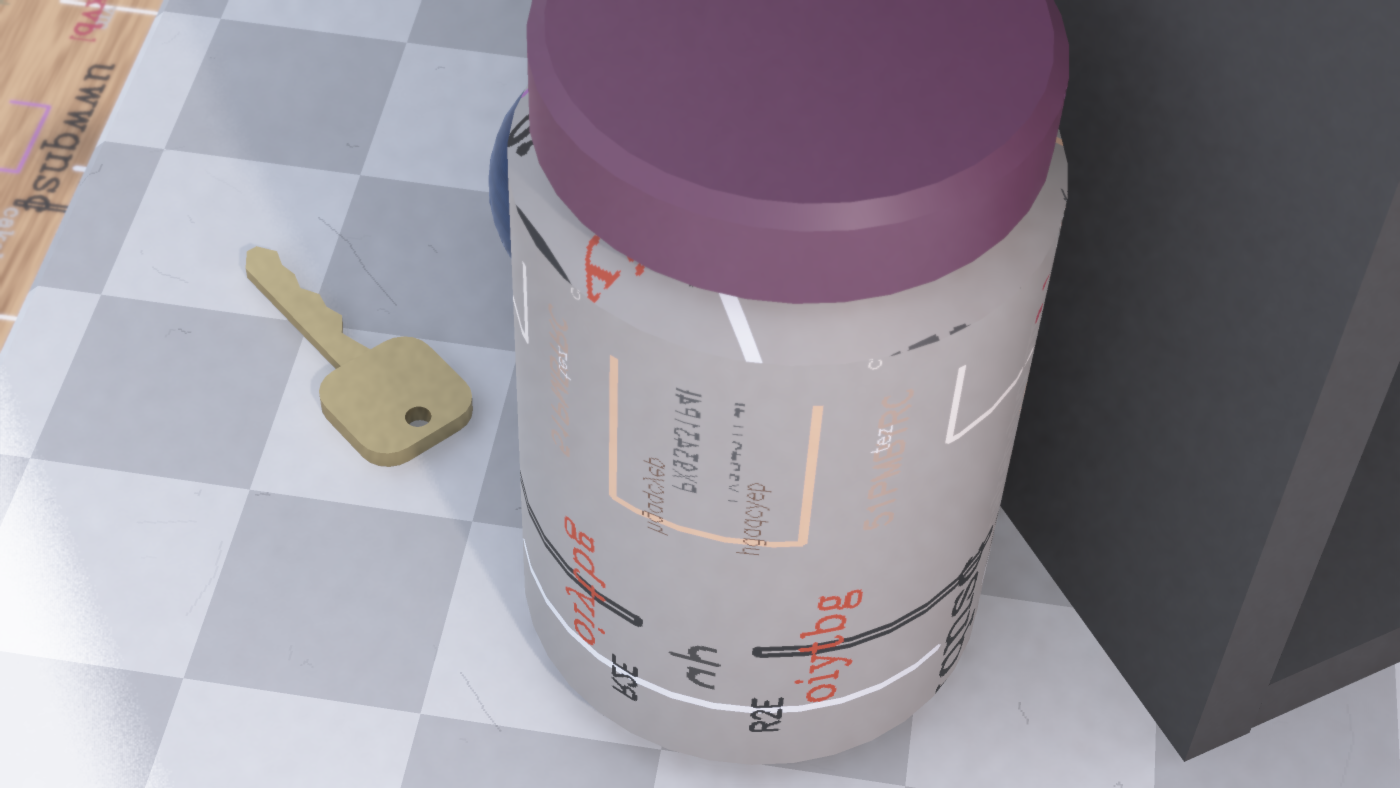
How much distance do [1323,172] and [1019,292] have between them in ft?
0.115

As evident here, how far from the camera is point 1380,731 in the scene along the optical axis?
12.86 inches

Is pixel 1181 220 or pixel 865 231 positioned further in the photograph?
pixel 1181 220

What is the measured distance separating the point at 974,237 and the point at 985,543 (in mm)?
68

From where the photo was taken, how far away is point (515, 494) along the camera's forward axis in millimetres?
348

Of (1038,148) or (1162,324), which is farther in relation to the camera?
(1162,324)

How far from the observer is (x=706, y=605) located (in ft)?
0.938

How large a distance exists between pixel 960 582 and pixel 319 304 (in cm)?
12.1

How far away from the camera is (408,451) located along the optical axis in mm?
350

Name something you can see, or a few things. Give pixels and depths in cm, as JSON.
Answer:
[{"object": "jar", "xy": [774, 348], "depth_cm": 25.0}]

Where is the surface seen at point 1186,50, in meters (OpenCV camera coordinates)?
(0.055, -0.039, 0.264)

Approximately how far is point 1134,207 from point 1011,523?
2.98 inches

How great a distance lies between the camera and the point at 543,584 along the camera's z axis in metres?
0.311

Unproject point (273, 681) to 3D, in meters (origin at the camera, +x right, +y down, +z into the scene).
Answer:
(-0.060, 0.040, 0.326)

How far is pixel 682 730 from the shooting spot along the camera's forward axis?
30.9cm

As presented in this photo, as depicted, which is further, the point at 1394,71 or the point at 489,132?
the point at 489,132

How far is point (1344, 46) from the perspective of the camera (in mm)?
237

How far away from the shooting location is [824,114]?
246 millimetres
